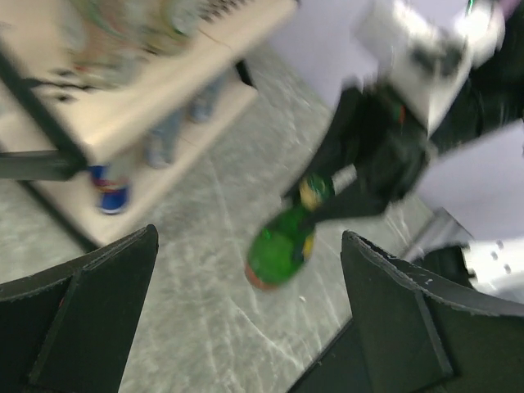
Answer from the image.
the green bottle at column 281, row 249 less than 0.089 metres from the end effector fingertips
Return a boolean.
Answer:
false
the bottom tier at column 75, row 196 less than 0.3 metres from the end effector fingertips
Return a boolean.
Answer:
false
